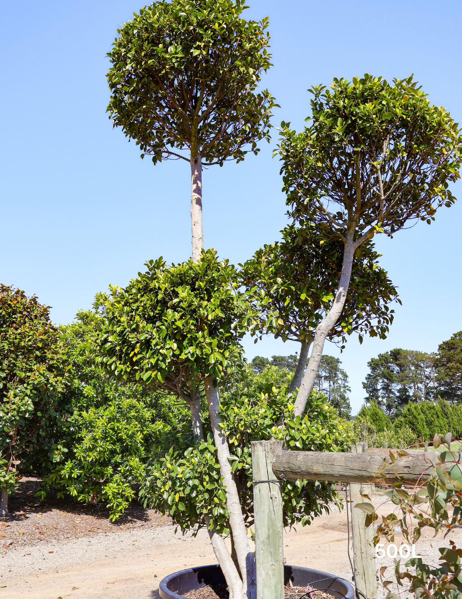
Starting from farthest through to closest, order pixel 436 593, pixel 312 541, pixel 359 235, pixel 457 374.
pixel 457 374 → pixel 312 541 → pixel 359 235 → pixel 436 593

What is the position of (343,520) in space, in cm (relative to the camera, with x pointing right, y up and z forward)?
(259, -509, 1048)

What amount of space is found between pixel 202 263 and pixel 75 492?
7200mm

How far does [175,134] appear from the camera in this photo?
510cm

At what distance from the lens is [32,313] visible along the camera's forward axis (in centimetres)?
884

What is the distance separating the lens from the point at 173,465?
429cm

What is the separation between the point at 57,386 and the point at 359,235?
6.47m

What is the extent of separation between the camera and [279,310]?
4855 millimetres

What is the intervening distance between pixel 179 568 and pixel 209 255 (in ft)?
16.7

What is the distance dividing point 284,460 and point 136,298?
2.07m

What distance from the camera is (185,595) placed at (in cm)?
465

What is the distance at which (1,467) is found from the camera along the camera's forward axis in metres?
8.09

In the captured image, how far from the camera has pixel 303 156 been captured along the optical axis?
4.43 meters

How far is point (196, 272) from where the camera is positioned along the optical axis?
417 centimetres

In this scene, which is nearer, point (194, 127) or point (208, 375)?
point (208, 375)

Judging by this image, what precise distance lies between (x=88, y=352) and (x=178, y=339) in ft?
19.1

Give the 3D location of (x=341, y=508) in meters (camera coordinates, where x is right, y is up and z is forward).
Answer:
(1.03, -1.95, 4.24)

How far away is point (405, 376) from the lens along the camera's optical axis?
140 feet

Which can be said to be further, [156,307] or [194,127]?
[194,127]

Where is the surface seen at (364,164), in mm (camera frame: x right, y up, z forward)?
(1297, 1305, 4414)

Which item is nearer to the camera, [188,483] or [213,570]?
[188,483]

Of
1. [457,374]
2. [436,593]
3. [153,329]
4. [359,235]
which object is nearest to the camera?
[436,593]

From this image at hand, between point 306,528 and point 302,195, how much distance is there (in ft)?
26.1
